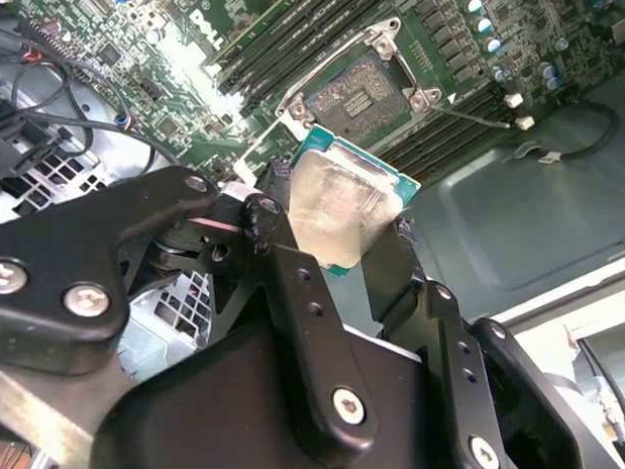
Tell me which of pixel [544, 258] and pixel [530, 115] is more distant from the lens.
pixel [530, 115]
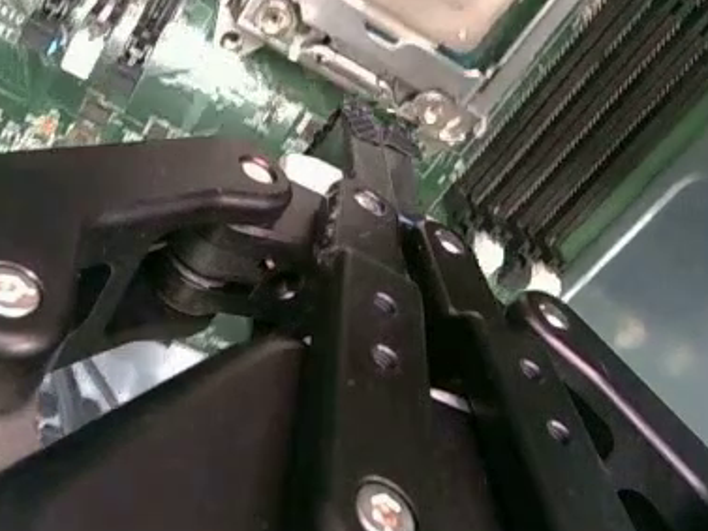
Tell me which of pixel [601, 421] and pixel [654, 355] is more distant from the lens.
pixel [654, 355]
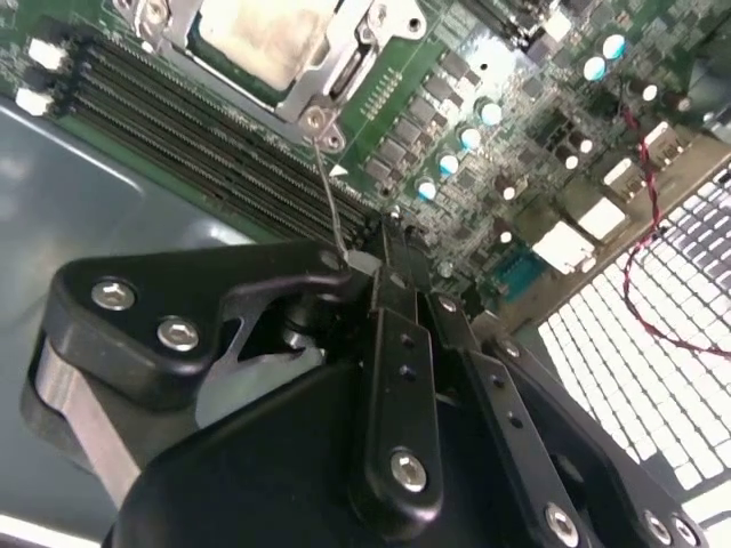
Tell me which of pixel [500, 400] and pixel [634, 144] is more distant from the lens.
pixel [634, 144]
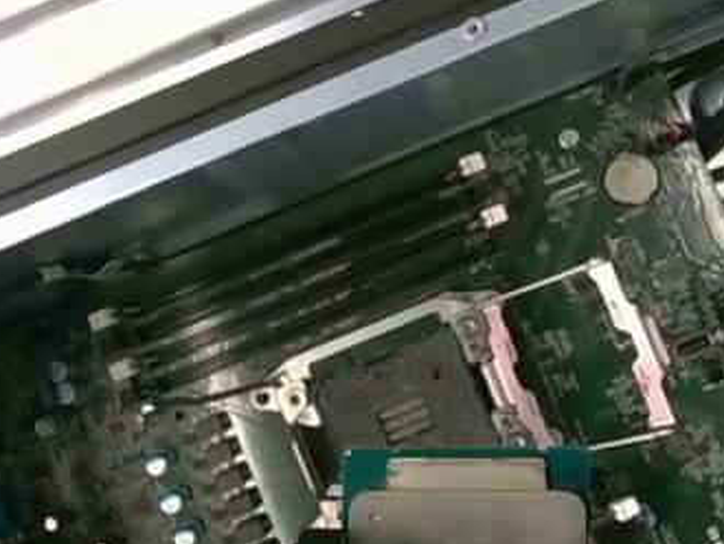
Tell me which of pixel [196, 58] and pixel [507, 507] is more distant from the lens.
pixel [196, 58]
